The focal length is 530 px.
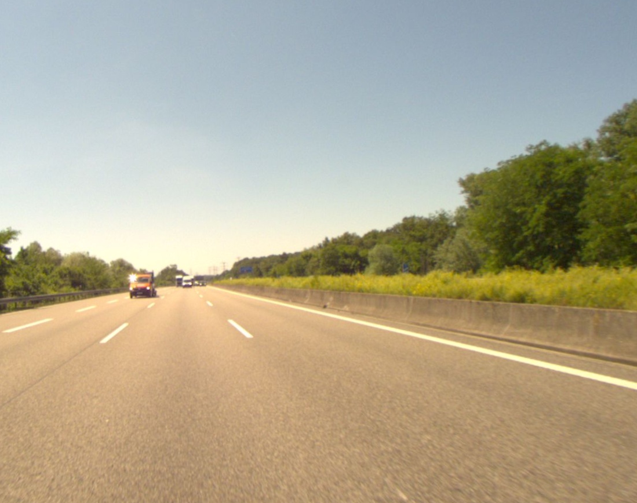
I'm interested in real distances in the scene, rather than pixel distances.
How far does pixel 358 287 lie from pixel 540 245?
114 ft

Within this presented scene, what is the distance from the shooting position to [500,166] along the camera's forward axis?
200 feet

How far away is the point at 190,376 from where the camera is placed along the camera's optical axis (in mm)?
8558

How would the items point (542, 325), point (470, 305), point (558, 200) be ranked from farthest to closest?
point (558, 200)
point (470, 305)
point (542, 325)

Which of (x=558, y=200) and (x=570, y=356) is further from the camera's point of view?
(x=558, y=200)

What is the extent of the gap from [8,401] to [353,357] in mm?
6503

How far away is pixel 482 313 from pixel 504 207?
41865 millimetres

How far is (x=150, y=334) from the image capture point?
49.4 ft

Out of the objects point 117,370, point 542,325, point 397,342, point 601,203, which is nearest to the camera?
point 117,370

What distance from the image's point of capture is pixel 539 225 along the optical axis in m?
51.0

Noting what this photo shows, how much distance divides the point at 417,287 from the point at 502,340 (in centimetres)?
659

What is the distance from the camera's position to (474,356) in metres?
10.9

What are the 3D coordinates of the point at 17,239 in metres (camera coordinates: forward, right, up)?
(31.52, -20.05, 0.95)

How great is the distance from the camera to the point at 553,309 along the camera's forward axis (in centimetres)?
1239

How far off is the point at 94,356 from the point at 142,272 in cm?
4213

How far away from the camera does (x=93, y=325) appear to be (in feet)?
59.4

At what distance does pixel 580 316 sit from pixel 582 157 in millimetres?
43282

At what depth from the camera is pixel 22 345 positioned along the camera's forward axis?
12462 mm

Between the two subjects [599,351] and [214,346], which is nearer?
[599,351]

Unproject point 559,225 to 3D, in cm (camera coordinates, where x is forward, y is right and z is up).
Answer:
(5221, 1909, 189)

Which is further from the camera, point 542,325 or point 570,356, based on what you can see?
point 542,325

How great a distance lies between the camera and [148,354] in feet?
36.0

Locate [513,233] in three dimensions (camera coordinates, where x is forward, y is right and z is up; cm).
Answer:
(5575, 1676, 133)
